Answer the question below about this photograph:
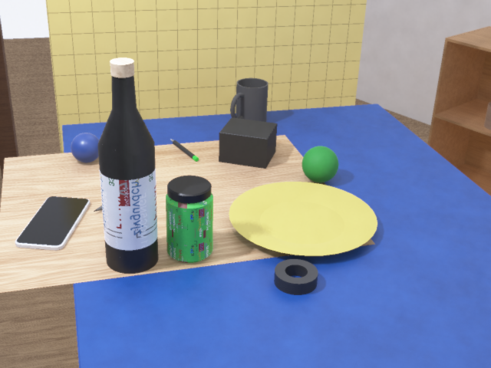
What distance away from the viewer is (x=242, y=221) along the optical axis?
1082mm

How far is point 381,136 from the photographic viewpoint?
1.446 metres

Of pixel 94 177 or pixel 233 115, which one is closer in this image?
pixel 94 177

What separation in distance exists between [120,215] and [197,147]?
1.516 feet

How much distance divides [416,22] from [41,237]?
10.647 ft

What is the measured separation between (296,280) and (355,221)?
0.214m

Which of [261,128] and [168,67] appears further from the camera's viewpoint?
[168,67]

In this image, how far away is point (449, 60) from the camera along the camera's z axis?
7.976ft

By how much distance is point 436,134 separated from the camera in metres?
2.561

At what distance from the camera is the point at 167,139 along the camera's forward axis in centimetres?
139.9

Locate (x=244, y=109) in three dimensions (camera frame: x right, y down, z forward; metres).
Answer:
(-0.002, -0.159, 1.443)

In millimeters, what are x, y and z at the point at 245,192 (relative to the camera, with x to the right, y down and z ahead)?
(-1, 14, 1166)

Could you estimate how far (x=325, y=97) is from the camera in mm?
1752

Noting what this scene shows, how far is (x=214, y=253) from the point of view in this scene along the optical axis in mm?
1021

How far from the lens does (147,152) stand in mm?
898

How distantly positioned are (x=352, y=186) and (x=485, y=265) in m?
0.297

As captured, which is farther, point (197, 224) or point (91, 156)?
point (91, 156)
